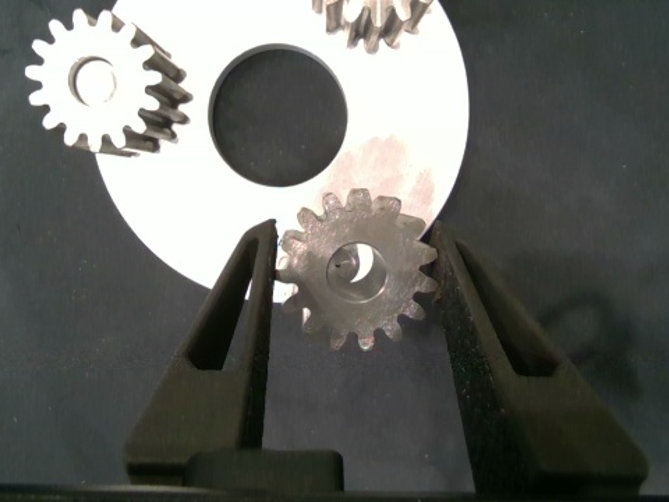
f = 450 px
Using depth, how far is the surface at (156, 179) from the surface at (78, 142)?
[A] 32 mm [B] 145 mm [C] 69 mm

A

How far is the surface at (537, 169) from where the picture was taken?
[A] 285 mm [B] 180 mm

B

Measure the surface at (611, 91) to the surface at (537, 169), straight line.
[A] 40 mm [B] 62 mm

A

